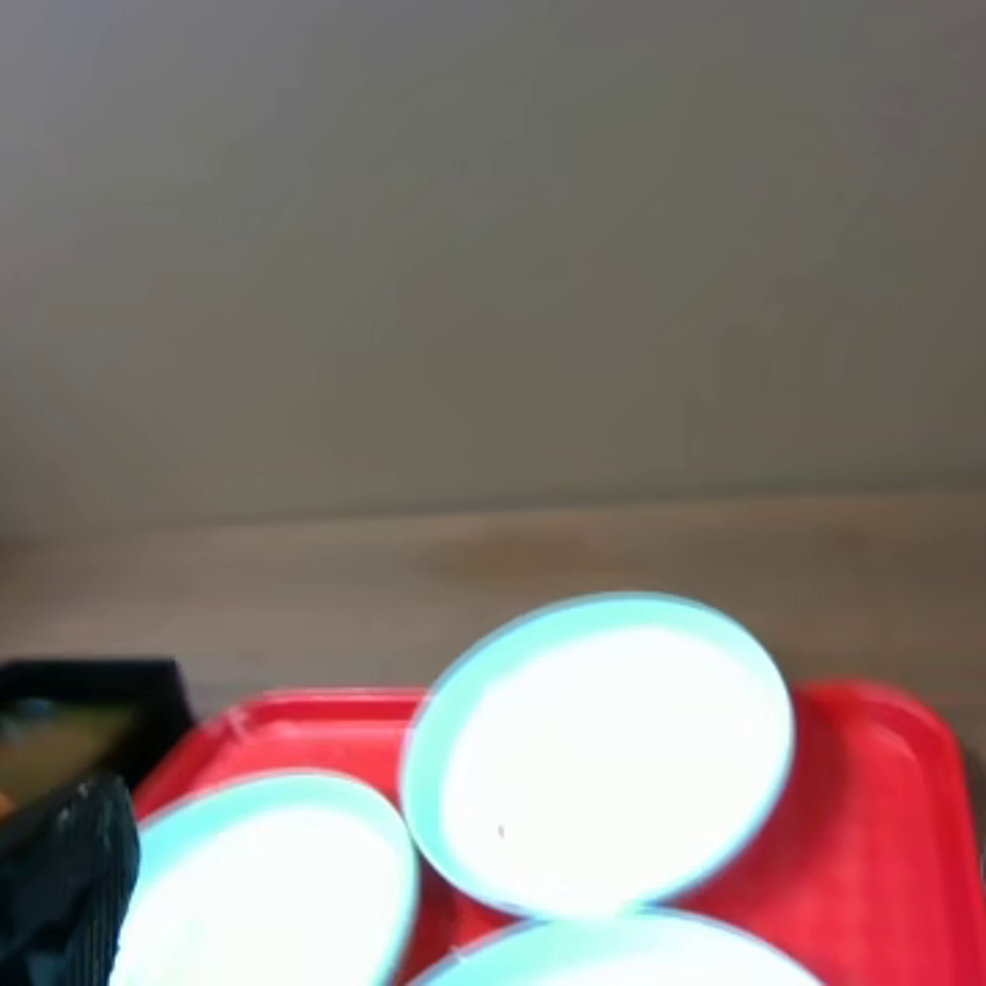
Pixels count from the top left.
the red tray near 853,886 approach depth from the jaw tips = 17.6 centimetres
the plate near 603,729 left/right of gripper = right
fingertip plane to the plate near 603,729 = 28.5 centimetres
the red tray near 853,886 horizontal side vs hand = right
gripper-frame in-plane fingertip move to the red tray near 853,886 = 11.1 centimetres to the right, 21.0 centimetres down
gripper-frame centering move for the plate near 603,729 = 1.9 centimetres to the right, 22.5 centimetres down
